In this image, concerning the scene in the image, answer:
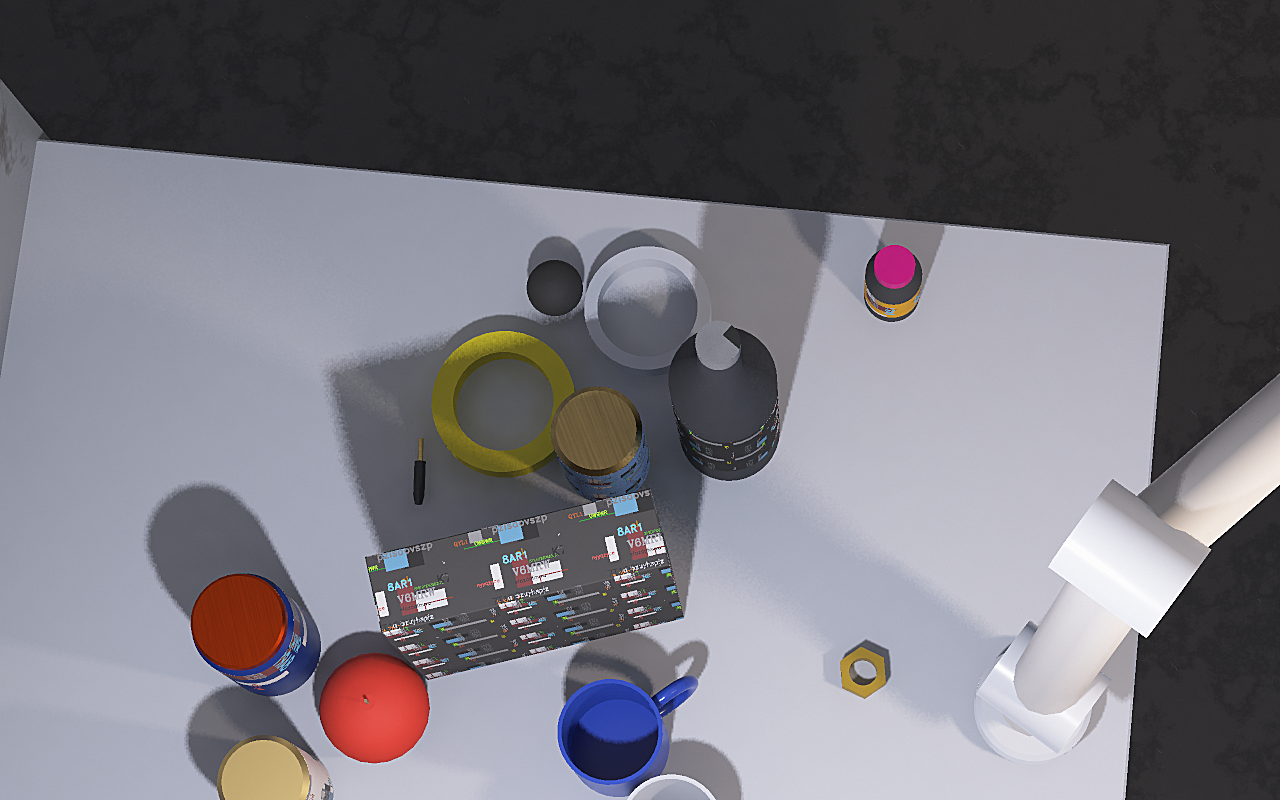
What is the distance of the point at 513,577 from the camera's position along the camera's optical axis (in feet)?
6.894

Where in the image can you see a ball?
(554,288)

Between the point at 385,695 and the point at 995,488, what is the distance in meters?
0.481

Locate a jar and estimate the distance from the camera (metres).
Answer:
(255, 634), 2.211 metres

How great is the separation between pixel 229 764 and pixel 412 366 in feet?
1.161

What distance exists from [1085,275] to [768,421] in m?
0.312

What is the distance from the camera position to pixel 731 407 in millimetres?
2165

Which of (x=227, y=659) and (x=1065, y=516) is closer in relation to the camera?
(x=227, y=659)

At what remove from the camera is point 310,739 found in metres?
2.347

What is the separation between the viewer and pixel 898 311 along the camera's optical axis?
7.732 feet

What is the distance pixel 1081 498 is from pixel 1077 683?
0.317 metres

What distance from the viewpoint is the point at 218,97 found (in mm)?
3181

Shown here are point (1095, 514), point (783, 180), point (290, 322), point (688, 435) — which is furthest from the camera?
point (783, 180)

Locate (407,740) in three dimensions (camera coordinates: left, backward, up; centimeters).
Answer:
(16.9, -229.0, -24.8)

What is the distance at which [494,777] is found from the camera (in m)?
2.334

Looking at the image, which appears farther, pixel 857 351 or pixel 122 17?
pixel 122 17

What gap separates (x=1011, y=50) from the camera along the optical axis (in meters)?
3.147

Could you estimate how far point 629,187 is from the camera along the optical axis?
10.297ft

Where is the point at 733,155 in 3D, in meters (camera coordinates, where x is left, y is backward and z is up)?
(-0.093, -3.140, 0.244)
